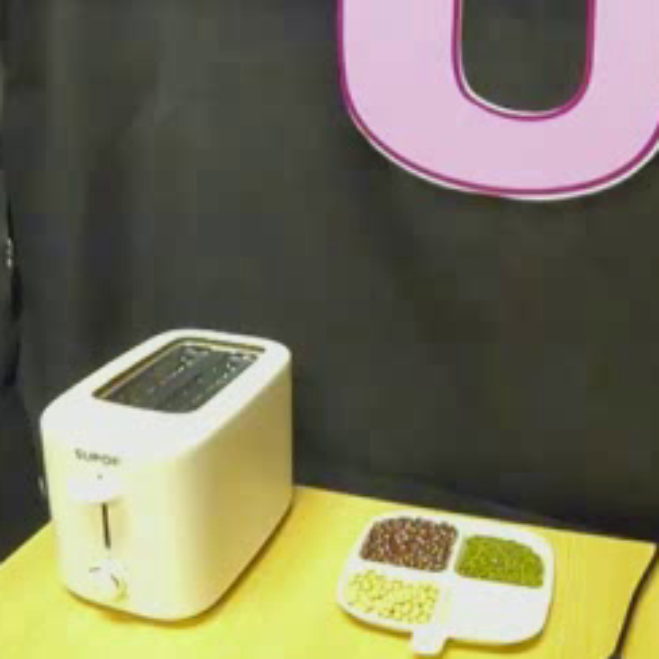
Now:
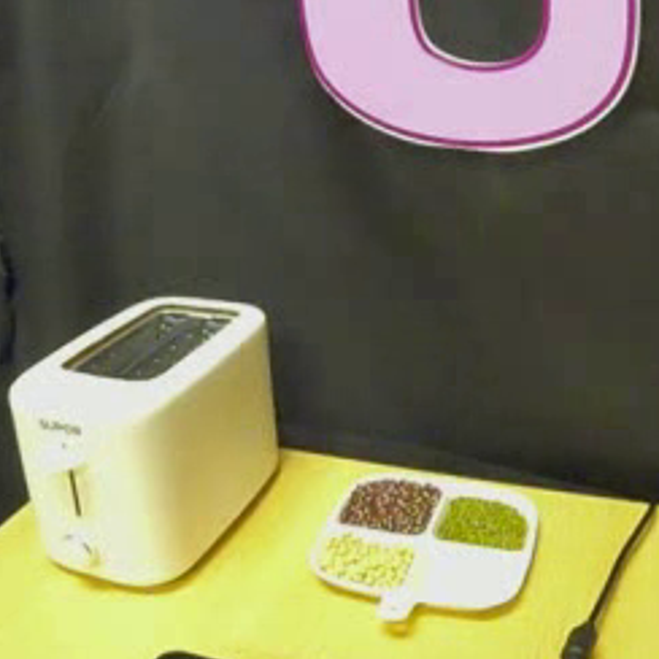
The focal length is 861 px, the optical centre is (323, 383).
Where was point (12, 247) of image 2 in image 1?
[22, 270]
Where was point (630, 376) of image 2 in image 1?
[643, 420]
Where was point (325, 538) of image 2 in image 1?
[349, 574]
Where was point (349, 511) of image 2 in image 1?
[370, 548]
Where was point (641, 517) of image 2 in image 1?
[649, 556]
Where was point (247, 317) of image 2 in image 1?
[272, 353]
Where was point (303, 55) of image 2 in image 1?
[339, 93]
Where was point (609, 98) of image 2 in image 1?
[642, 153]
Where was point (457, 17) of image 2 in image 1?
[499, 65]
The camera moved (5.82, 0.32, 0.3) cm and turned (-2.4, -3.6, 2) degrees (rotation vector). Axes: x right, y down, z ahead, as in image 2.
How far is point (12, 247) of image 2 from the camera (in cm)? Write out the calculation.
Match in image 1: (22, 270)
Lens distortion: too large to triangulate
Depth by eye ≈ 74.6 cm
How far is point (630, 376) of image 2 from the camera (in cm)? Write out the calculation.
Match in image 1: (643, 420)
Lens distortion: too large to triangulate
Depth by eye ≈ 61.2 cm
